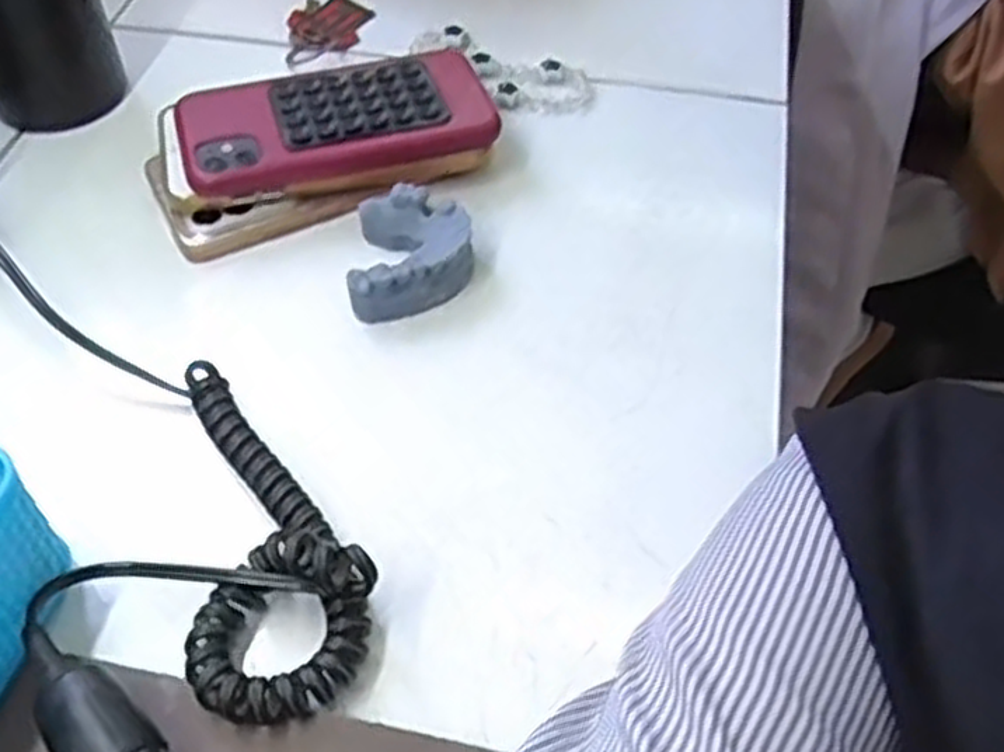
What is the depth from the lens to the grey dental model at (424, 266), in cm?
44.9
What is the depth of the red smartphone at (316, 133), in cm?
48.7
